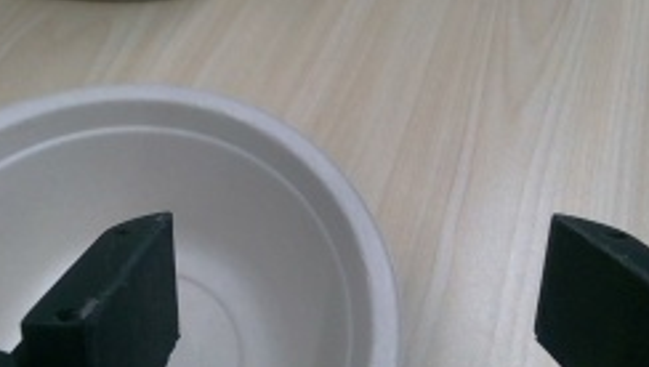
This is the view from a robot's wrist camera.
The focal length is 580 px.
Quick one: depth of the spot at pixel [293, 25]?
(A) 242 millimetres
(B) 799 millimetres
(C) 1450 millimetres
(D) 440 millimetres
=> A
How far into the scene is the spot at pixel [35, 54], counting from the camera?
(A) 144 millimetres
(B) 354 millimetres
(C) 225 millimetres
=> C
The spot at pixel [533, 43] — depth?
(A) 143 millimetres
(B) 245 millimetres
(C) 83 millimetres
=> B
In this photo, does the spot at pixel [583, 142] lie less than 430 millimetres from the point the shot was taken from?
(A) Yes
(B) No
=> A
